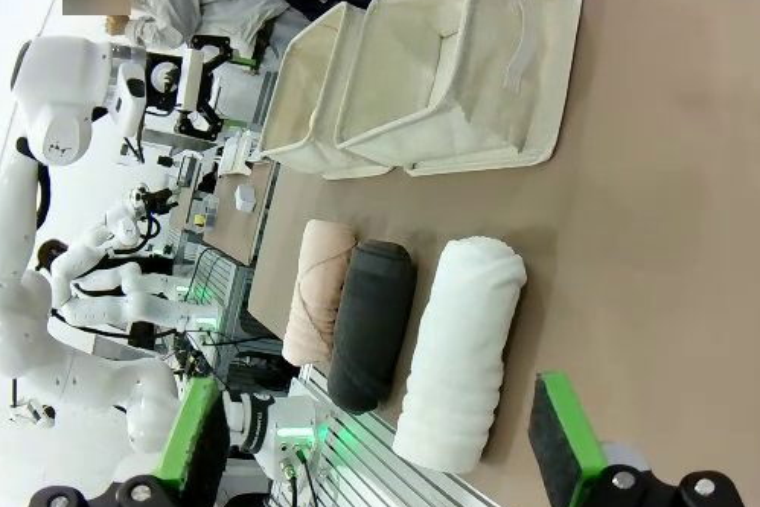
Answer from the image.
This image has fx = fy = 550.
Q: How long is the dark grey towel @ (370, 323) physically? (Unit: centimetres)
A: 21.1
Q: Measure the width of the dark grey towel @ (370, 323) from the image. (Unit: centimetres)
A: 8.3
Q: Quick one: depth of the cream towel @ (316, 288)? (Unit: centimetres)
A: 79.7
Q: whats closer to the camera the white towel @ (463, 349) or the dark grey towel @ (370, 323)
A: white towel
